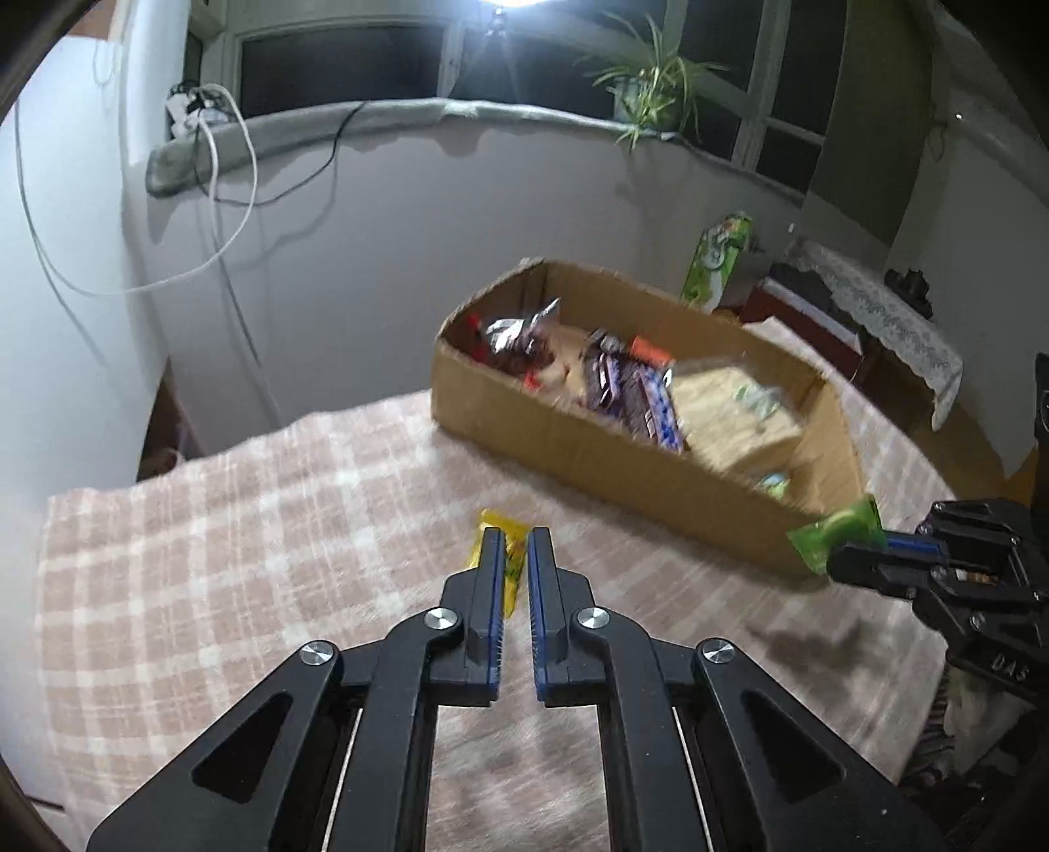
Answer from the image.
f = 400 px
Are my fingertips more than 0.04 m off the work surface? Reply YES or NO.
YES
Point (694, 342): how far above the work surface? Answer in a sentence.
It's 0.034 m up.
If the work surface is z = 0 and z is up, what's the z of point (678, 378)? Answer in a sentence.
It's 0.042 m up.
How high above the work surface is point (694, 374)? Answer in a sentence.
It's 0.044 m up.
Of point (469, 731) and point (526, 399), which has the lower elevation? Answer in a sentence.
Point (469, 731) is lower.
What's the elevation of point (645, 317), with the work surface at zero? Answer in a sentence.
Its height is 0.038 m.
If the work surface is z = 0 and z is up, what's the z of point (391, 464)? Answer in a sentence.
Its height is 0.000 m.
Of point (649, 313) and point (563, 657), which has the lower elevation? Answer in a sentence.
It's point (649, 313).
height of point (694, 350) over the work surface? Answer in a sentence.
It's 0.028 m up.
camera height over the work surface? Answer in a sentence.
It's 0.178 m up.
